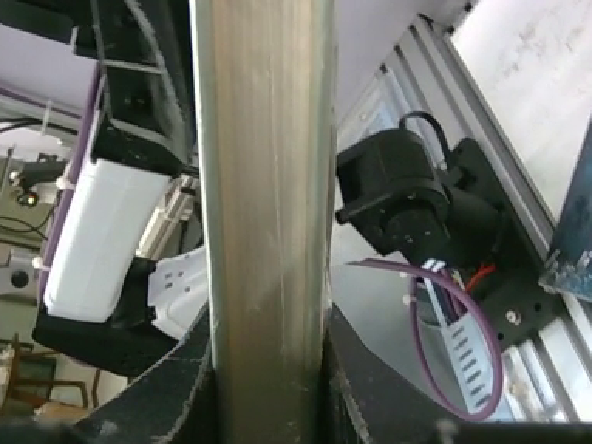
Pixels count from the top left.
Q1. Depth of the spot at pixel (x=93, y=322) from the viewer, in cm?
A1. 48.7 cm.

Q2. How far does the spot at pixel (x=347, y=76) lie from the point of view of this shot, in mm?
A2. 766 mm.

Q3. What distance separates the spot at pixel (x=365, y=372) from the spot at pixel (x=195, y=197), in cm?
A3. 129.6 cm.

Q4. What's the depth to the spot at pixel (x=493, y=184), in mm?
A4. 524 mm.

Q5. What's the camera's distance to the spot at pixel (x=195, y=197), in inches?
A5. 53.8 in.

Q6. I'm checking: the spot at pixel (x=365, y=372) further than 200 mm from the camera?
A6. No.

